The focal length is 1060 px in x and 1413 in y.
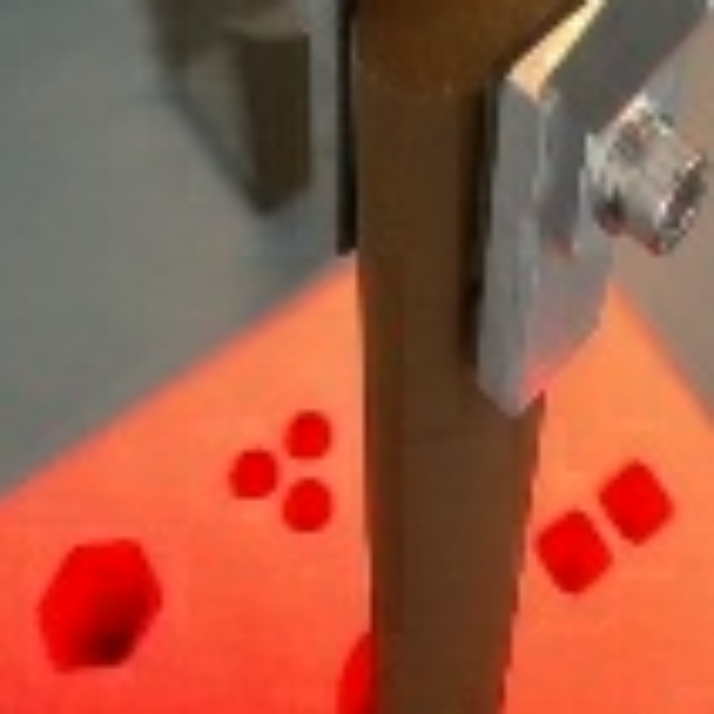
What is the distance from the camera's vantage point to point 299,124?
0.445 m

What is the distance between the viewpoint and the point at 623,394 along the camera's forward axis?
345mm

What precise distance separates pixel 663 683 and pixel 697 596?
0.025 m

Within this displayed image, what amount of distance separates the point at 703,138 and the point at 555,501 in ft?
0.649

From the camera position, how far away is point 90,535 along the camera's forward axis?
0.330 meters

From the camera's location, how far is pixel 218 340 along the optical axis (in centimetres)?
42.9

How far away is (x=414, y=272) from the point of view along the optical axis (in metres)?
0.133

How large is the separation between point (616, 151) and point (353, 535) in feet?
0.746

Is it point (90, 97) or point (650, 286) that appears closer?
point (650, 286)

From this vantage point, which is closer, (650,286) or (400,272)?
(400,272)

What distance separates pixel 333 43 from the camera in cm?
13.2

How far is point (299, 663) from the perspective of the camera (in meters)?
0.306

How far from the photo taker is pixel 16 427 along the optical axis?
0.415 meters

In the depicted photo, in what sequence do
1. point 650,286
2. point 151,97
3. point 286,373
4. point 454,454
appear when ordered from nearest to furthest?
point 454,454 → point 286,373 → point 650,286 → point 151,97

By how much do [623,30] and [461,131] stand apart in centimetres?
2.5

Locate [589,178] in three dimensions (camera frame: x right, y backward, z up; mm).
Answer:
(24, -110, 14)

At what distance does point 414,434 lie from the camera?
0.155 m

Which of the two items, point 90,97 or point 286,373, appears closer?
point 286,373

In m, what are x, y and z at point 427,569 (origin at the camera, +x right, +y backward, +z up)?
(0.012, -0.179, -0.027)

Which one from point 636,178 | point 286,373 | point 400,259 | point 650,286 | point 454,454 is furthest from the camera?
point 650,286

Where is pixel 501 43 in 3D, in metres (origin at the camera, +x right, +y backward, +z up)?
(0.017, -0.123, 0.027)

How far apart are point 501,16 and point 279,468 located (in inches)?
8.81

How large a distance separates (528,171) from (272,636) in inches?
8.60
